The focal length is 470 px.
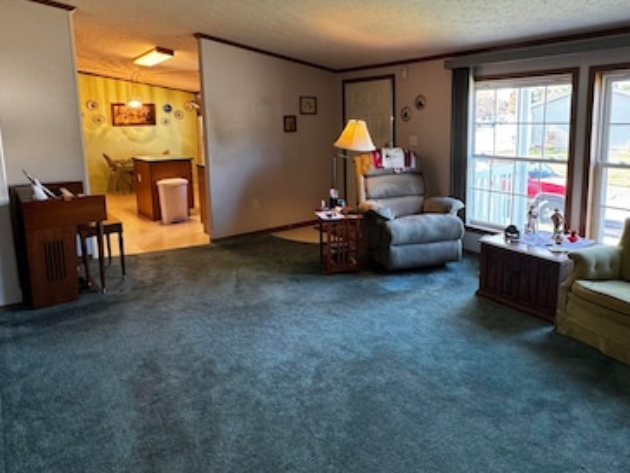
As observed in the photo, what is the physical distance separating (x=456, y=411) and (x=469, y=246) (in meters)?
3.09

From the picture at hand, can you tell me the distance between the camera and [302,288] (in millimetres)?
4298

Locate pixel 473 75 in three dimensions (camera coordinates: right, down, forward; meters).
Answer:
(1.69, -1.72, 4.71)

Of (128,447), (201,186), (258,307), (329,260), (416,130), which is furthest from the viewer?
(201,186)

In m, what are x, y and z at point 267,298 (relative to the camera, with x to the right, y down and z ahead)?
(-0.38, 0.50, 4.08)

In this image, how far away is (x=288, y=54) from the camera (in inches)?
234

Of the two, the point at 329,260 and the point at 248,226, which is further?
the point at 248,226

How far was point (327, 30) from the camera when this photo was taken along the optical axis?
14.7 feet

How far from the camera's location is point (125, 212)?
26.6 feet

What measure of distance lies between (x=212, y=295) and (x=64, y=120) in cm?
245

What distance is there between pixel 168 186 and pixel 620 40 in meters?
5.81

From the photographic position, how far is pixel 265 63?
5.99 metres

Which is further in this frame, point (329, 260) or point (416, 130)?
point (416, 130)

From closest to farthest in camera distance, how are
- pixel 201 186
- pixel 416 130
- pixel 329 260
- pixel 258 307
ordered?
1. pixel 258 307
2. pixel 329 260
3. pixel 416 130
4. pixel 201 186

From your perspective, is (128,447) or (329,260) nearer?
(128,447)

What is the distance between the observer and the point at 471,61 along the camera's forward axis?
14.9 feet

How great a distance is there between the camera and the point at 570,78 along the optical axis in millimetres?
3903

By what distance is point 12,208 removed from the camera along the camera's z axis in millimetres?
4134

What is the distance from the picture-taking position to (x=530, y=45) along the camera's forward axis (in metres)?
4.05

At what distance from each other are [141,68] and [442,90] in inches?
207

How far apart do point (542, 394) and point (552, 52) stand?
2878mm

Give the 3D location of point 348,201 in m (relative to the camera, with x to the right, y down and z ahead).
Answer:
(0.53, -0.55, 7.00)

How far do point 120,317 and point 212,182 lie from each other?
2444mm
